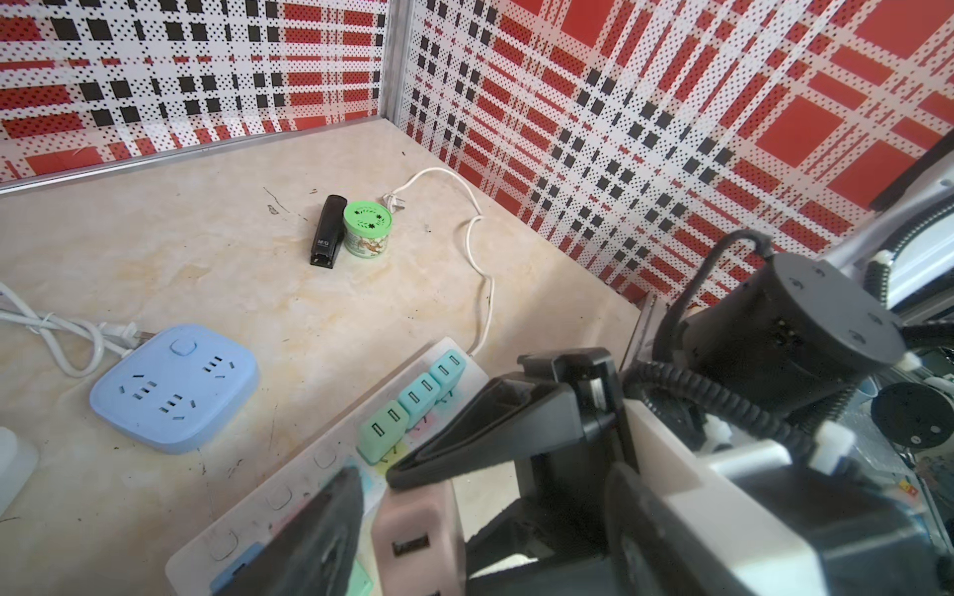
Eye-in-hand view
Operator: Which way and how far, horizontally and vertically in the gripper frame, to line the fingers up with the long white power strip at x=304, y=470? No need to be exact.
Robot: 16 cm left; 17 cm down.
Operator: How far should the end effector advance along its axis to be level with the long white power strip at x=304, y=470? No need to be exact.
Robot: 14 cm.
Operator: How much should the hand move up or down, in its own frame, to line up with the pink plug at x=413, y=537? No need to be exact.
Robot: 3 cm down.
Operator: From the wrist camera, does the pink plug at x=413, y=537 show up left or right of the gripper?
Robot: Left.
